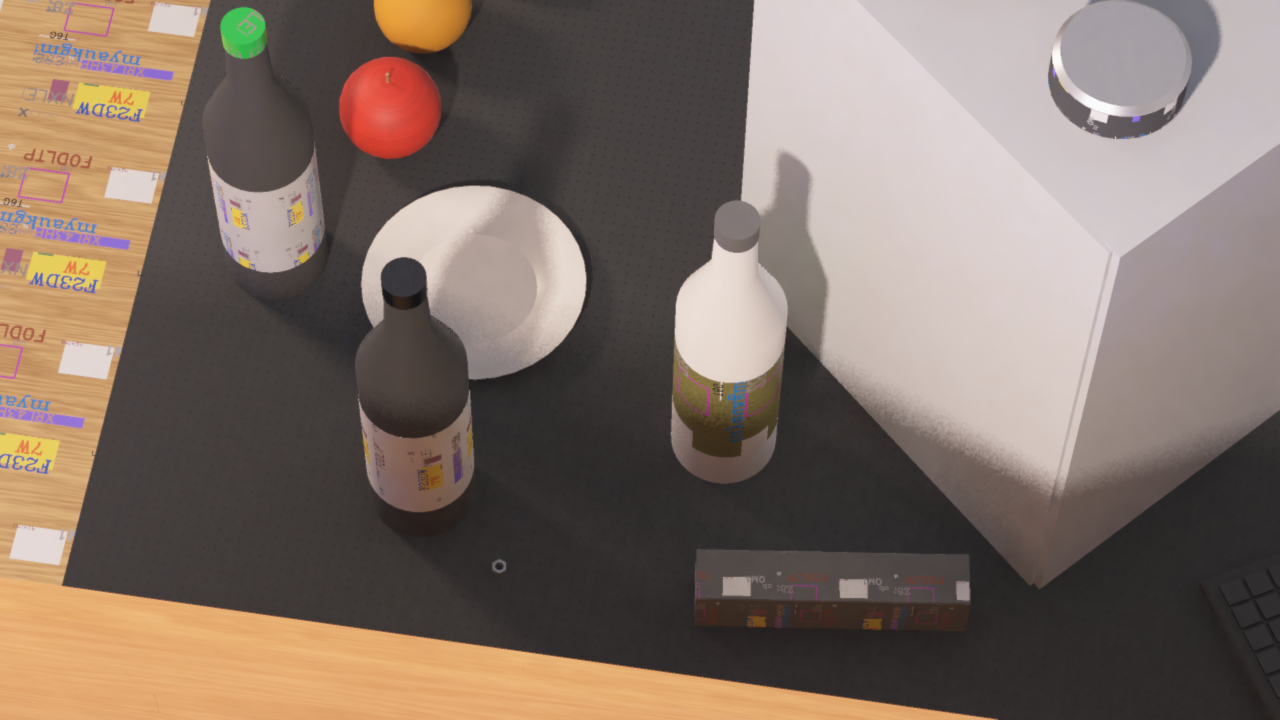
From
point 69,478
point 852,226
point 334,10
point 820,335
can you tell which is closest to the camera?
point 852,226

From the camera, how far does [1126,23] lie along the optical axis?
2.242 m

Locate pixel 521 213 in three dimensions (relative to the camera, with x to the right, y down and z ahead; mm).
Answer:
(-88, -109, 2735)

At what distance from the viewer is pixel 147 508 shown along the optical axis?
2625 millimetres

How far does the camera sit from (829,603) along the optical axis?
8.360 feet

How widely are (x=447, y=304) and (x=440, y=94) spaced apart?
0.188 metres

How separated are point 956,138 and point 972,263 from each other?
0.116 metres

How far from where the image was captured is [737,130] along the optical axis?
2788 millimetres

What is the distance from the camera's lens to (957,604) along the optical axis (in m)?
2.546

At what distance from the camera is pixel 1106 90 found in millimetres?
2218

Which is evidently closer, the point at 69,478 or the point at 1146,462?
the point at 1146,462

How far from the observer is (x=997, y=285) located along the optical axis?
7.741ft

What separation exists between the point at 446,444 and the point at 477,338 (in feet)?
0.650

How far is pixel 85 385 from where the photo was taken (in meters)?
3.437

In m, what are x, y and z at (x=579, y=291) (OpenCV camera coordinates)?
(-0.045, -0.050, 2.700)

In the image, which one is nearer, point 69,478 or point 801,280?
point 801,280

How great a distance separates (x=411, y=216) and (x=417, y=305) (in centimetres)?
36.0

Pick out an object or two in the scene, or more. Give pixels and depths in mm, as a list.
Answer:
- plate (486, 273): 2719 mm
